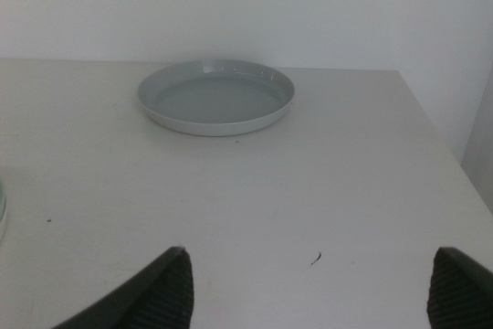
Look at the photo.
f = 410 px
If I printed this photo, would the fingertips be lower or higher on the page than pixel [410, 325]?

Higher

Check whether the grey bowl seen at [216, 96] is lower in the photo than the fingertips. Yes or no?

No

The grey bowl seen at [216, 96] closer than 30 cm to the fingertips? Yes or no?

No

